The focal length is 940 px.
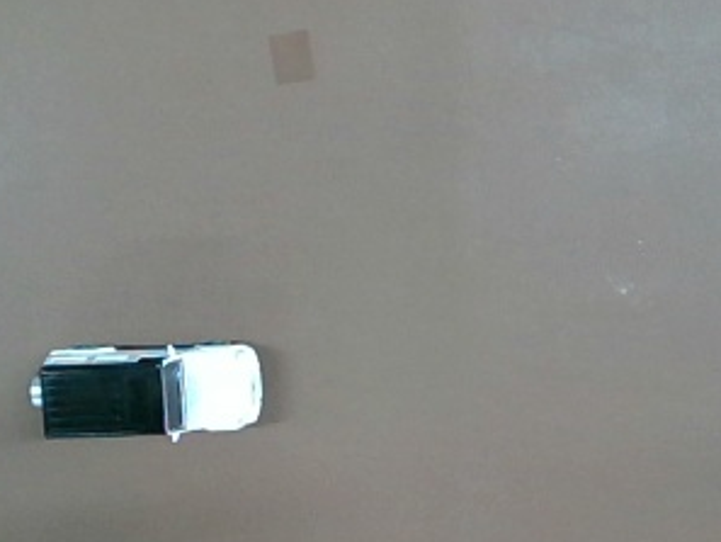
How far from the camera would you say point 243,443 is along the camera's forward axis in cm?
58.6

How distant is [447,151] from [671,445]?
0.229 metres

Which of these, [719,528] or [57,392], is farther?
[719,528]

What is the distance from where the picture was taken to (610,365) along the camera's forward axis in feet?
1.902

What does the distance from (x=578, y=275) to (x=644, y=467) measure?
0.419ft

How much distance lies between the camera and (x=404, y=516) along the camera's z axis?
1.923ft

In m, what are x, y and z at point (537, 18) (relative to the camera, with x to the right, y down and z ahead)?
(0.107, -0.151, 0.571)

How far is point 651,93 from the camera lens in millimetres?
572

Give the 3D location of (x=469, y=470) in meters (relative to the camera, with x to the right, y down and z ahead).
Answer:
(0.068, 0.125, 0.584)

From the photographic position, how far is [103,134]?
578 millimetres

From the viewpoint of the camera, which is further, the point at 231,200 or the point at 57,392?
the point at 231,200

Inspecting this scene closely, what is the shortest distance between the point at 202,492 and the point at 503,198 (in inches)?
10.31

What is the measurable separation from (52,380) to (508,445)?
0.276 m

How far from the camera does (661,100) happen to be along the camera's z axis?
572mm

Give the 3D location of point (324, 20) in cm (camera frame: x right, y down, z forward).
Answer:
(-2.2, -15.0, 57.3)

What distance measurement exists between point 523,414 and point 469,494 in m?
0.061

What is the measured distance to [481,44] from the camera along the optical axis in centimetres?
57.2

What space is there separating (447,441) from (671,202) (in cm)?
20.0

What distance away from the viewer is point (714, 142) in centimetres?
57.3

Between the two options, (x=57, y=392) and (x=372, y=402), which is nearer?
(x=57, y=392)

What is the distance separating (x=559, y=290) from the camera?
57.8cm
